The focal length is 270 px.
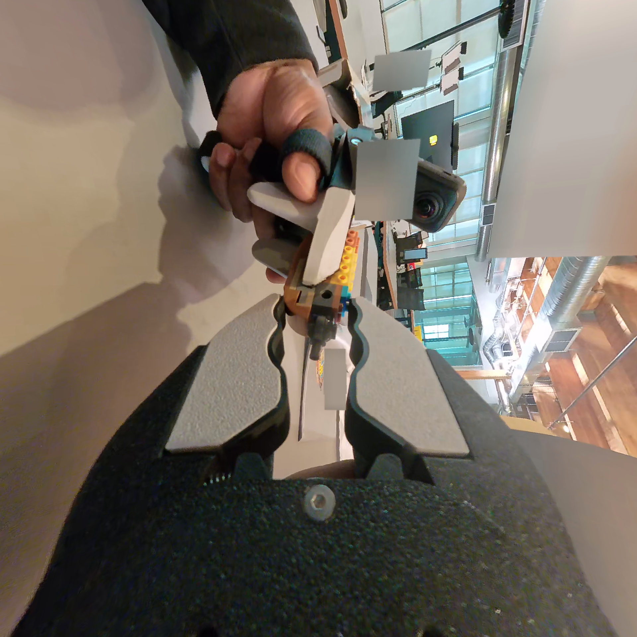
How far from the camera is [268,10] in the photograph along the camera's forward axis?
0.556ft

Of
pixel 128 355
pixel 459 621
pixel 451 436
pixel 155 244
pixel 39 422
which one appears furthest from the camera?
pixel 155 244

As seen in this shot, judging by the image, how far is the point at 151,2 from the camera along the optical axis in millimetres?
168

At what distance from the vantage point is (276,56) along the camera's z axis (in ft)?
0.58

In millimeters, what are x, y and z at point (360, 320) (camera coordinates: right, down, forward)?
(17, 1, 107)

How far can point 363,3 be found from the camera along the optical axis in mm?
4179

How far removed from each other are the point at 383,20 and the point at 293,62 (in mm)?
6605

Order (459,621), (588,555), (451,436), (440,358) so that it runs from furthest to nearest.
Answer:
(588,555) > (440,358) > (451,436) > (459,621)

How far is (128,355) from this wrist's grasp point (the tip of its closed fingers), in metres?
0.11

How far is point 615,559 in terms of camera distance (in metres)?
0.43

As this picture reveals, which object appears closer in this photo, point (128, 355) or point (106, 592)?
point (106, 592)

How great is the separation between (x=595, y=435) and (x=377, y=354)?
5779 mm

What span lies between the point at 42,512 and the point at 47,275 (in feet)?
0.32

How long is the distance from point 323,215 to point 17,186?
0.428 feet

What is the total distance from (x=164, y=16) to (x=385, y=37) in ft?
21.45

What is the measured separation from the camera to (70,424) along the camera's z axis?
0.394ft

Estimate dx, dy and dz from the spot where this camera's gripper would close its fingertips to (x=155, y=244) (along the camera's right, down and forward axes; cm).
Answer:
(-10.2, -3.7, 2.4)

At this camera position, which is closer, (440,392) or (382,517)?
(382,517)

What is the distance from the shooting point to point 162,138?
18.0 centimetres

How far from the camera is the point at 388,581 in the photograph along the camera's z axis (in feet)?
0.14

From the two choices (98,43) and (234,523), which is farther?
(98,43)

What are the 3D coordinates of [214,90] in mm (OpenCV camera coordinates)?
(-73, -159, 187)

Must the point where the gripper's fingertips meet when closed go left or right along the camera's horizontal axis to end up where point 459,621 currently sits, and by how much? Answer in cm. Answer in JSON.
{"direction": "right", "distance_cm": 2.0}

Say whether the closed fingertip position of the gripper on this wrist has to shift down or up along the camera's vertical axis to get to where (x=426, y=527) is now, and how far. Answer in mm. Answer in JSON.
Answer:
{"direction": "down", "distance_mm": 46}

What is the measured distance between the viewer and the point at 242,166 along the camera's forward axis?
0.580ft

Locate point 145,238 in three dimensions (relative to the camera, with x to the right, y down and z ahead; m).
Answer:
(-0.105, -0.049, 0.162)

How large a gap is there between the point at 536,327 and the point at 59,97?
17.681 ft
